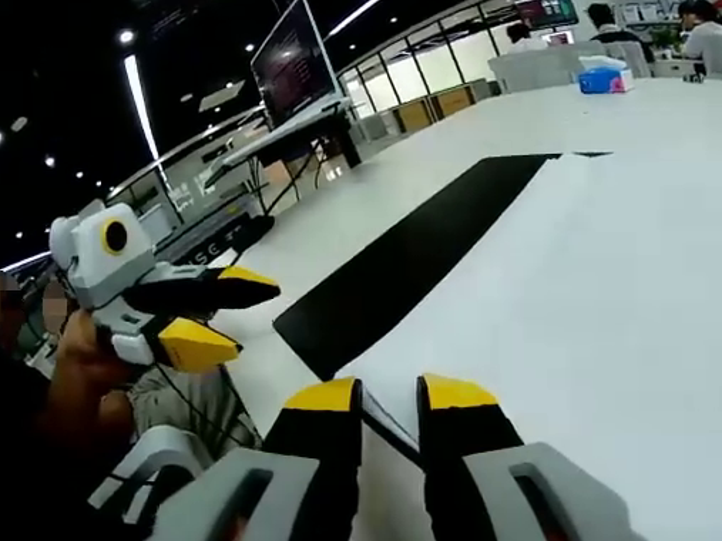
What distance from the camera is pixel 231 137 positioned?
17.325ft

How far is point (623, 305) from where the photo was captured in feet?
0.307

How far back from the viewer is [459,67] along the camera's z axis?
4390 millimetres

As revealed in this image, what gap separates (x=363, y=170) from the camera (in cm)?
60.6

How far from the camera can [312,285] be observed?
0.257 meters

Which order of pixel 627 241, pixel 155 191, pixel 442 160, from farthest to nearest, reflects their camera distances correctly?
pixel 155 191 > pixel 442 160 > pixel 627 241

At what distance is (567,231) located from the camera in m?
0.154

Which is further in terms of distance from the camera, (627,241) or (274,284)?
(274,284)

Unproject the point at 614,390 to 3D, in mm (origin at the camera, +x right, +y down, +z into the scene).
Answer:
(87, 45, 70)

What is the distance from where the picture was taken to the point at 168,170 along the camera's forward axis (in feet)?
15.514

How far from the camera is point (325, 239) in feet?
1.119

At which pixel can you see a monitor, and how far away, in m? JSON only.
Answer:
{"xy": [291, 61], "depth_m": 0.509}

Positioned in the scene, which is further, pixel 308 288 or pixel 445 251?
pixel 308 288

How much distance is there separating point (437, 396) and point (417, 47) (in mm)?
6167

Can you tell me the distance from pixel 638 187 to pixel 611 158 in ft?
0.235

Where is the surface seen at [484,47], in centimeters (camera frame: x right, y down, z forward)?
(217.9, -405.7, 399.7)

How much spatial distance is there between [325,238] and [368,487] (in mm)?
282

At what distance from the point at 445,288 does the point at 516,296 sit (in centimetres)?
4.5
